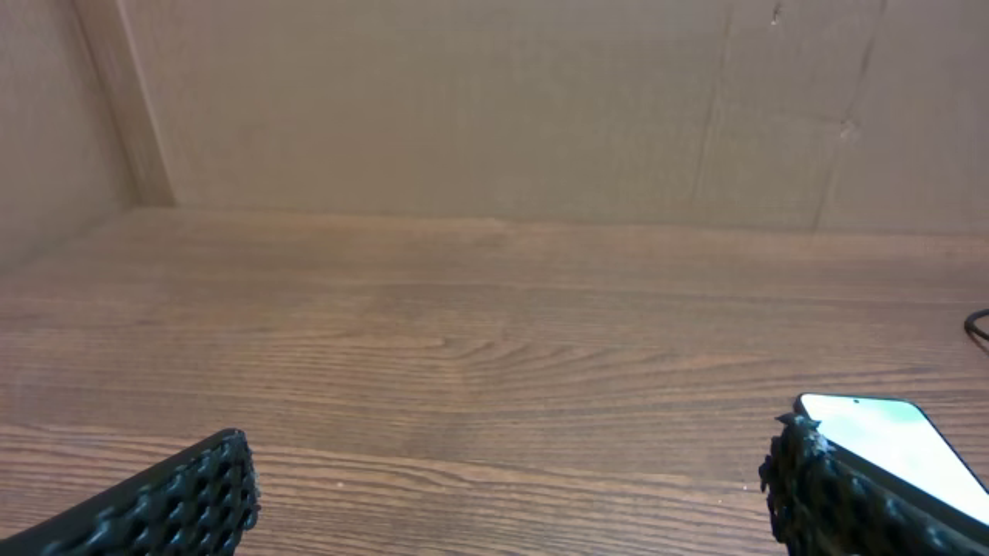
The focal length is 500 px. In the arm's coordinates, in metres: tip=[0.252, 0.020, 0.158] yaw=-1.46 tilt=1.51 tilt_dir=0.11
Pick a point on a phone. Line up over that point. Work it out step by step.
Phone: at (893, 448)
Going straight down, the gripper lands: below the image
Offset right in the image ≈ 0.238 m
Offset up in the image ≈ 0.144 m
Image right, in the arm's axes = (cos(yaw), sin(yaw)) = (cos(-1.46), sin(-1.46)) = (0.111, -0.994)
Image up, in the arm's axes = (-sin(yaw), cos(yaw)) = (0.994, 0.111)
Move = offset right * image right + offset up * image up = 0.238 * (0.111, -0.994) + 0.144 * (0.994, 0.111) = (0.170, -0.221) m
Target = tip + move = (0.252, 0.020) + (0.170, -0.221) = (0.422, -0.201) m
Distance to move = sqrt(0.170^2 + (-0.221)^2) = 0.279 m
Lined up already (within 0.02 m)? 0.279 >= 0.02, so no
